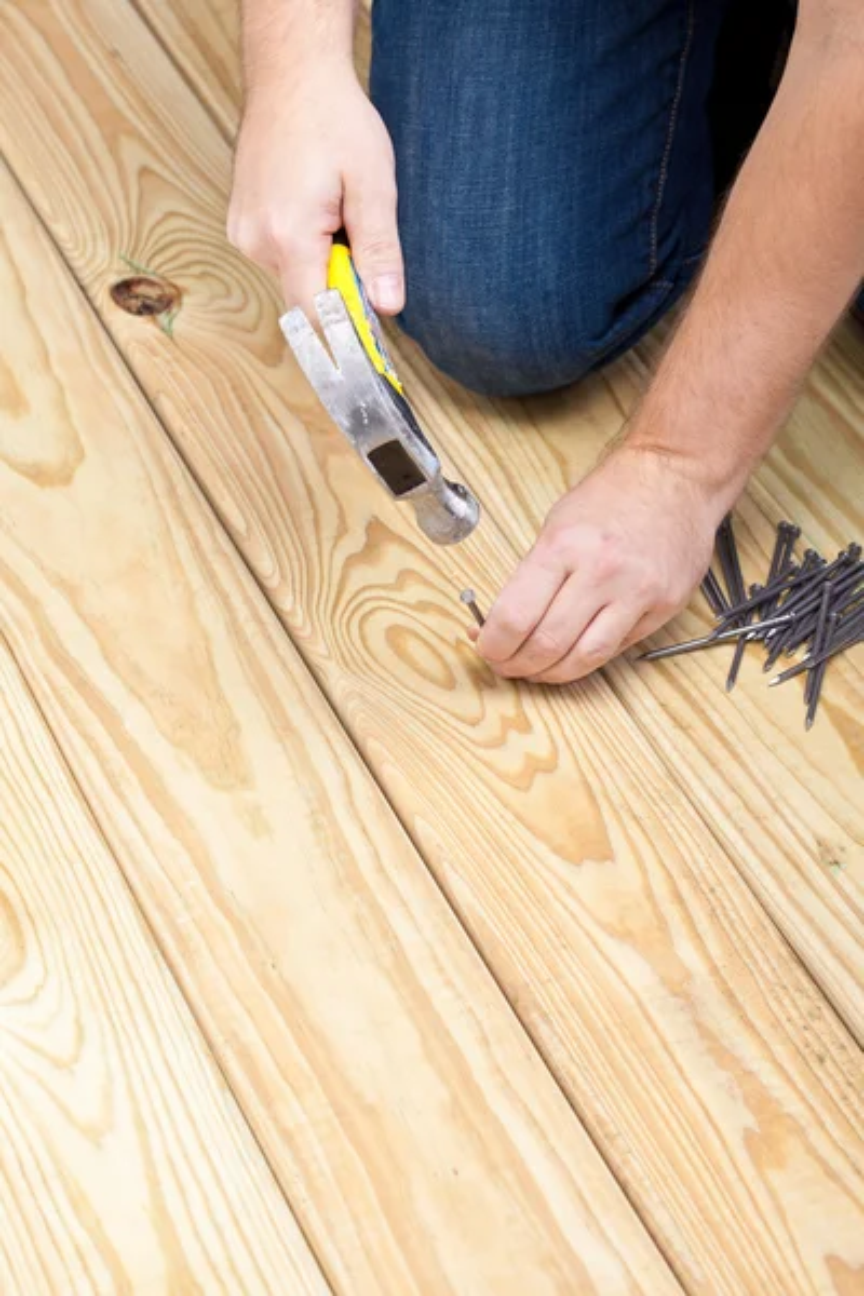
- Compared with the nail at (713,640), is the hammer head closer to the camera? (Y/N)
= Y
- Find how much deeper the spot at pixel (124,72) is than the spot at pixel (247,722) in this image. I need it in m. Roughly is fine.
= 0.3
- How far away does the spot at pixel (752,640) sit from the point where this was shot in m? Roughly is fine.
= 1.3
- The hammer head at (379,420) from the spot at pixel (752,640), distance in m? Roughly is fine.
= 0.3
